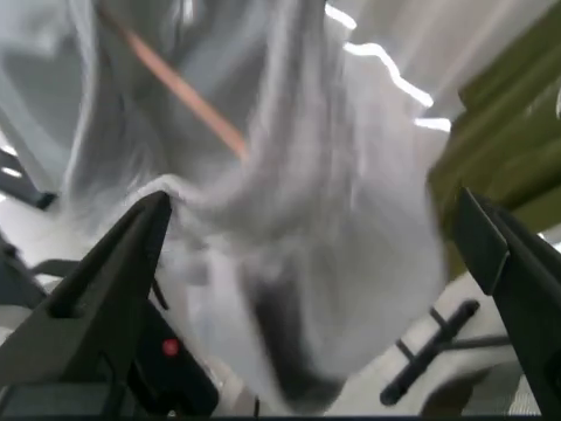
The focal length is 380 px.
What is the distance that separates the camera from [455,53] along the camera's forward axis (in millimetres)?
1227

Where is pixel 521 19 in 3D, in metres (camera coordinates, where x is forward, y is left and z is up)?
(0.994, -0.653, 0.517)

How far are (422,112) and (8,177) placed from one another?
1.338 metres

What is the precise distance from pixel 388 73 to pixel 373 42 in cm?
13.2

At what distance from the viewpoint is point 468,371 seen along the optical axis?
3.434ft

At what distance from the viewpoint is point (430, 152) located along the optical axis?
1328mm

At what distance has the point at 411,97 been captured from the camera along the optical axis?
56.03 inches

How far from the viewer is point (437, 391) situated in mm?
1014

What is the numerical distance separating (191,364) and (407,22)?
128.4 centimetres

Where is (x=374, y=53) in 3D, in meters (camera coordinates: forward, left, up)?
(1.470, -0.371, 0.620)

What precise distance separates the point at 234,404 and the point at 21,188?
30.97 inches

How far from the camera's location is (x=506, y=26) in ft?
3.407

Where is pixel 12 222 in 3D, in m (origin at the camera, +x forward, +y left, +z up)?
(0.989, 0.710, -0.032)

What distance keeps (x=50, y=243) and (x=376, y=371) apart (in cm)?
93.8

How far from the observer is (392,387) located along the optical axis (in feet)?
3.235

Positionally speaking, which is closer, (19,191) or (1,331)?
(1,331)

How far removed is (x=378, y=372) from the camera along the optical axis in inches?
40.02

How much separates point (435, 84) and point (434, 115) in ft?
0.353

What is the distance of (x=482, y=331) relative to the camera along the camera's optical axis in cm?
112.2
